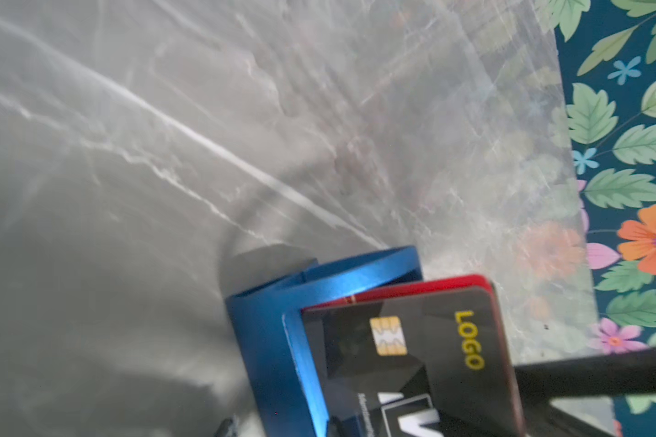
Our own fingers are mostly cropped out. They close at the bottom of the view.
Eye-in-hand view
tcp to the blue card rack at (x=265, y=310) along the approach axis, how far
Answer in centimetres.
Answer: 1.2 cm.
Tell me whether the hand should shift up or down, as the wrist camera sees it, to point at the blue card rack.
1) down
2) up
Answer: 2)
